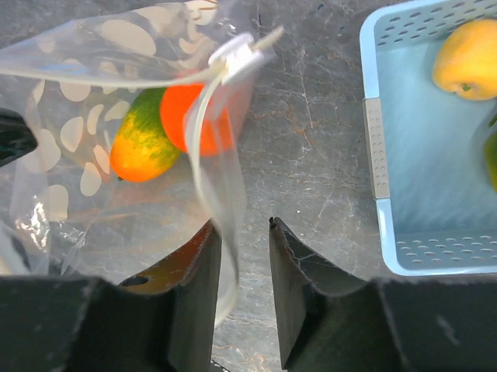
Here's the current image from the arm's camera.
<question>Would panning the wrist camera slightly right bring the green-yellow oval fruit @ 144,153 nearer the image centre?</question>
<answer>no</answer>
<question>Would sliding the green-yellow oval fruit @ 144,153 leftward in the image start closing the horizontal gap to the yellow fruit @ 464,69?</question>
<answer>no</answer>
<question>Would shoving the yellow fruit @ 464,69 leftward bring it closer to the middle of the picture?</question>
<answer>yes</answer>
